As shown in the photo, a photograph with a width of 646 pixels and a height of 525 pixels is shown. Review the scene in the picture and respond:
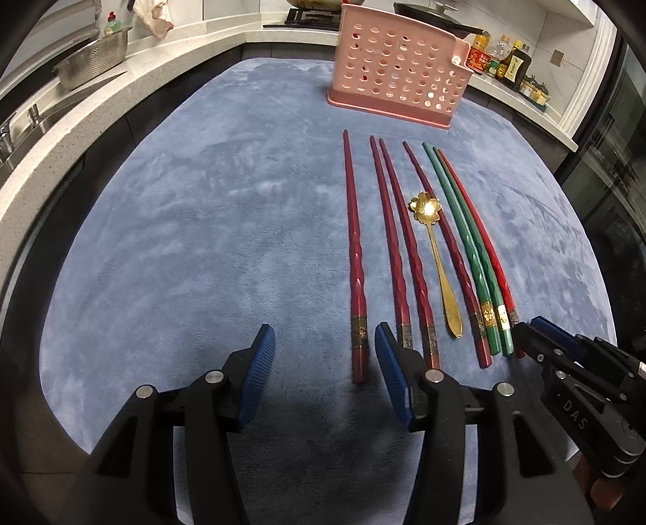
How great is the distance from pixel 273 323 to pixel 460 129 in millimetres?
388

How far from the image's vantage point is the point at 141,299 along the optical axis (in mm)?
134

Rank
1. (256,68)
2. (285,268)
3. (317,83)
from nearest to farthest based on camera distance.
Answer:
1. (285,268)
2. (317,83)
3. (256,68)

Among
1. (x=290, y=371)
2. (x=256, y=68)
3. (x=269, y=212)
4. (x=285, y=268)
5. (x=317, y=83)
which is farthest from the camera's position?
(x=256, y=68)

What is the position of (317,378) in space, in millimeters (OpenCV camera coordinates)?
(-3, 63, 126)

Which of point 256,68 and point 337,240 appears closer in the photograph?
point 337,240

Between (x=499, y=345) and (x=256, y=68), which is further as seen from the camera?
(x=256, y=68)

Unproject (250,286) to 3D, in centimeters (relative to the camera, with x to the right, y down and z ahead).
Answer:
(-4.4, 1.5, 14.8)

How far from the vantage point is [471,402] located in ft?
0.214

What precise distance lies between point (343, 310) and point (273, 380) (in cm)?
5.8

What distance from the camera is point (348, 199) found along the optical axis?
7.58 inches

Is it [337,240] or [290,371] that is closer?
[290,371]

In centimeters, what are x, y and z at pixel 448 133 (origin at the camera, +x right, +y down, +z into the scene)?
(18.0, -18.5, 29.2)

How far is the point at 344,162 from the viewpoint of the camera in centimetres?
21.8

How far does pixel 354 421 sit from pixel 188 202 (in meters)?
0.193

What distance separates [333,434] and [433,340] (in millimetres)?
82

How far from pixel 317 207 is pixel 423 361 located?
0.135 metres

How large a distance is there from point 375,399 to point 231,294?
0.343 feet

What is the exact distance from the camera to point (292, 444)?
106 mm

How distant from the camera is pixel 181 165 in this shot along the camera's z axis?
199mm

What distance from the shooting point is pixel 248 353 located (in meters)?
0.092

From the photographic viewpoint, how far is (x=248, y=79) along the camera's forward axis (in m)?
0.322

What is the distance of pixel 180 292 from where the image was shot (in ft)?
0.460
